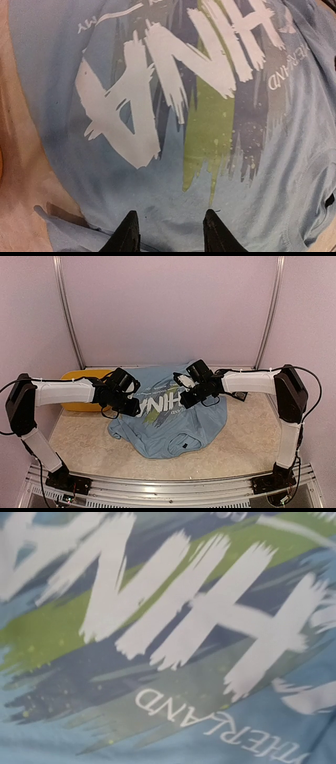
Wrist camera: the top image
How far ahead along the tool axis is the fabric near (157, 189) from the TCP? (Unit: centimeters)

Roughly 5.7 cm.

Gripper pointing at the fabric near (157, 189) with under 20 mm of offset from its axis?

no

